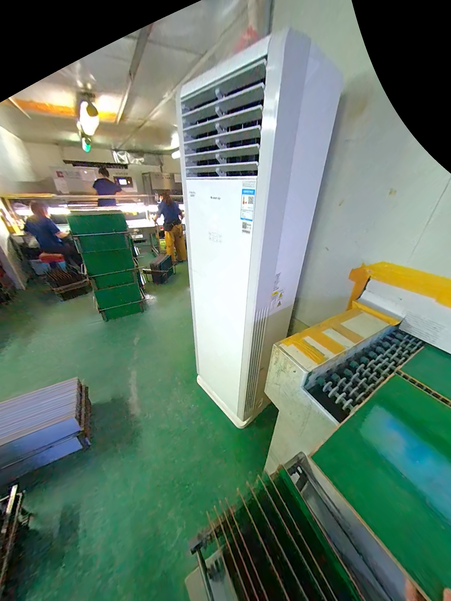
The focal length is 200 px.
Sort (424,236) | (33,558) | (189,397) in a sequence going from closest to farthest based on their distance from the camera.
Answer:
(424,236) < (33,558) < (189,397)

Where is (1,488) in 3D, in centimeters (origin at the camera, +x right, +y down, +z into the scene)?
(-114.5, 96.2, 102.0)

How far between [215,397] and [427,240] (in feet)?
5.275

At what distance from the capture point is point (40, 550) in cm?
90.7

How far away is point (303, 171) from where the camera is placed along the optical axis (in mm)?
731

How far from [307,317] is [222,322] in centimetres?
65.1

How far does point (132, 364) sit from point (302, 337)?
5.772ft

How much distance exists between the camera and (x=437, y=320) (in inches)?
28.74

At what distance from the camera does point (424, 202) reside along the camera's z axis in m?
0.670

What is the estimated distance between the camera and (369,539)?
21.55 inches

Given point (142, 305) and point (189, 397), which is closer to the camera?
point (189, 397)

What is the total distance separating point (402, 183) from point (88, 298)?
282.6cm

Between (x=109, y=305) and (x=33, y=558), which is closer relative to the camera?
(x=33, y=558)

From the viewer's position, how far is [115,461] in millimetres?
1242

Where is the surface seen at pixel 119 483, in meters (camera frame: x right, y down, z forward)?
(-0.611, 1.060, 1.152)

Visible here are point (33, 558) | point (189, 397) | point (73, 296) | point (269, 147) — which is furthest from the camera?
point (73, 296)

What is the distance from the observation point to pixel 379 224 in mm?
795

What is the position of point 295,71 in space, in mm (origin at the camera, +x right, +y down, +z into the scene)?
(191, -625, 545)

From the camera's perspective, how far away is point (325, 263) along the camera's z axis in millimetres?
1031

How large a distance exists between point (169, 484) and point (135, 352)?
1207mm

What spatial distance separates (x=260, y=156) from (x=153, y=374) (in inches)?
71.94

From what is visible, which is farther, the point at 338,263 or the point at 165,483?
the point at 165,483

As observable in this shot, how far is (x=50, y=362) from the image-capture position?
71.83 inches
